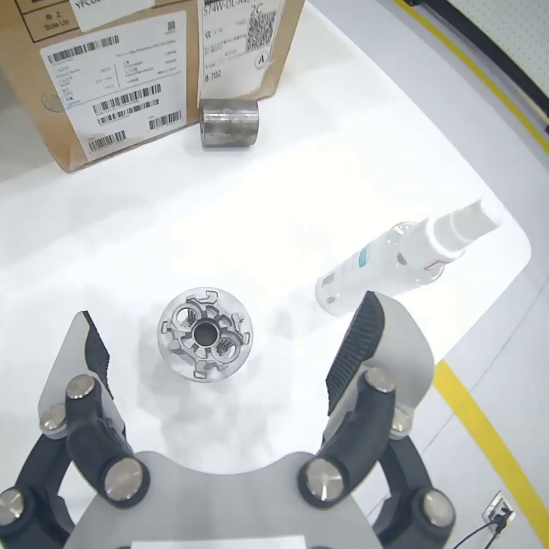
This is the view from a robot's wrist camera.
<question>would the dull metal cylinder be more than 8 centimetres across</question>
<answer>No</answer>
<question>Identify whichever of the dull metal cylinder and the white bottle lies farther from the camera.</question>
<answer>The dull metal cylinder</answer>
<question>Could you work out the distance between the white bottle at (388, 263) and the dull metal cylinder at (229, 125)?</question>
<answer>About 18.2 centimetres</answer>
